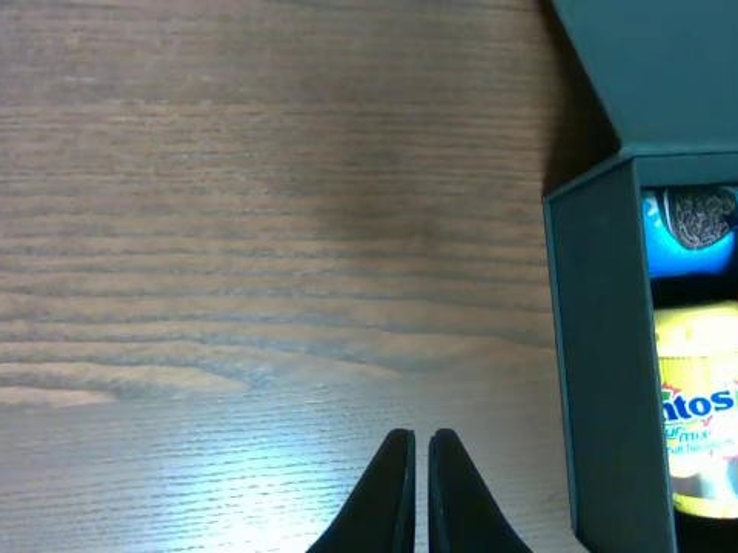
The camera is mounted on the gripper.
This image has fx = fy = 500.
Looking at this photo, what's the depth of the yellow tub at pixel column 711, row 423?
20.0 centimeters

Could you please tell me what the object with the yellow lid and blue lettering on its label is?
It is a container of Mentos.

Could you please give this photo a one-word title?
Snacks

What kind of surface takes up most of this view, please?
A brown wood-grain surface

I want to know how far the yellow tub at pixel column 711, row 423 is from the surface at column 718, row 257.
7.7 centimeters

